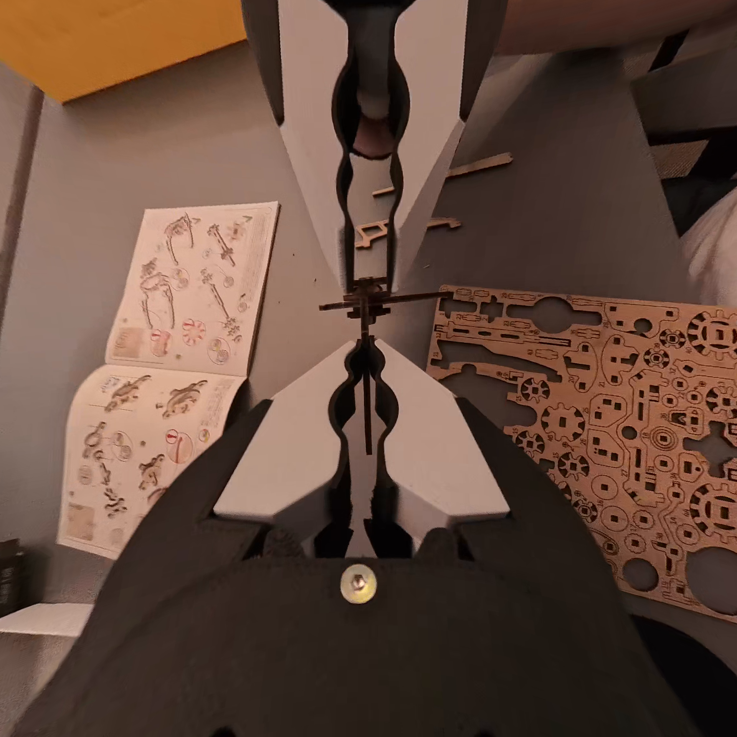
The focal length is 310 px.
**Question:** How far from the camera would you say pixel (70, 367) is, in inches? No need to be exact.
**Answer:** It's roughly 11 in from the lens.

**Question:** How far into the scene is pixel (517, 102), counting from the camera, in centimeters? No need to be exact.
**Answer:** About 24 cm from the camera.

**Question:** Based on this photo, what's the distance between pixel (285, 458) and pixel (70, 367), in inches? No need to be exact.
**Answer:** roughly 13 in

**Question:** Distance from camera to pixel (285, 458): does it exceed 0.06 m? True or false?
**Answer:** True.

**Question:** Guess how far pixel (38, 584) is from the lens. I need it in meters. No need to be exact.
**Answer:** I'd say 0.24 m.

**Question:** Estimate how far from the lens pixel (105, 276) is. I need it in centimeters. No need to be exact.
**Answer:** 29 cm from the camera.

